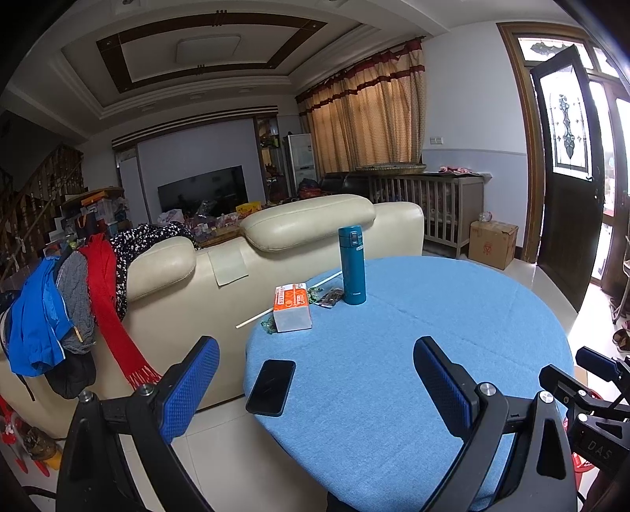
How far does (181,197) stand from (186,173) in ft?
1.529

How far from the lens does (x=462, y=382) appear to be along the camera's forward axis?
0.075m

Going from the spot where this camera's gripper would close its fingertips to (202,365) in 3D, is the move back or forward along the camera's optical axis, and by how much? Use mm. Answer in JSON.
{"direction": "back", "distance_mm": 30}

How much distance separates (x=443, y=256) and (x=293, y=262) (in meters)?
2.036

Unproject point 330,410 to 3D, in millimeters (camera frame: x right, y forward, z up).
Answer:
(29, 392, -256)

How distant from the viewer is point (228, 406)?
104.9 centimetres

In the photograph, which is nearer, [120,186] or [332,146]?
[120,186]

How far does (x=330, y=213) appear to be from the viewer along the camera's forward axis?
851 mm

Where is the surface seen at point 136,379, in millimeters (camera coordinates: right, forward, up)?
(-480, 471, -293)

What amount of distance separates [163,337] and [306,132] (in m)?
4.895

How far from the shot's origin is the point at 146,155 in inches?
117.72

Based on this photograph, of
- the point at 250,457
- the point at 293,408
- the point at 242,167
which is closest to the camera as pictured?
the point at 293,408

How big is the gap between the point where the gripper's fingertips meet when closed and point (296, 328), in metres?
0.485

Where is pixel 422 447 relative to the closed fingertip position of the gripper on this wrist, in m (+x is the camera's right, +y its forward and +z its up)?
(0.173, 0.153, -0.249)

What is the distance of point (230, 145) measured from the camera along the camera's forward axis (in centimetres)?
384.7

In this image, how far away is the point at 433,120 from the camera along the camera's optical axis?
2.367 meters

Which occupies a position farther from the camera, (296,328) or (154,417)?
(296,328)

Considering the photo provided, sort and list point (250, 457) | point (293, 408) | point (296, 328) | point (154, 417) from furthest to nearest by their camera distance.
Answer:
point (250, 457) > point (296, 328) > point (293, 408) > point (154, 417)

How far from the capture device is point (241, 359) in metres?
0.838

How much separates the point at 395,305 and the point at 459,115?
2800mm

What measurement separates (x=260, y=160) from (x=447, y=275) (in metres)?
4.382

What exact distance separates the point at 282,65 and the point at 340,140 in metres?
1.789

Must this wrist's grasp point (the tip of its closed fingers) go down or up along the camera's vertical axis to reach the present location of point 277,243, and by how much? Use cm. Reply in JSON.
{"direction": "up", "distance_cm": 12.2}

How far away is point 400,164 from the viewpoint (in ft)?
9.366

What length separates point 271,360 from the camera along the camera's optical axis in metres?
0.499

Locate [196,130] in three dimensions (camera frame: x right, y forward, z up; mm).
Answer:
(-2105, 3403, 2495)

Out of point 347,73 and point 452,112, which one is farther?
point 347,73
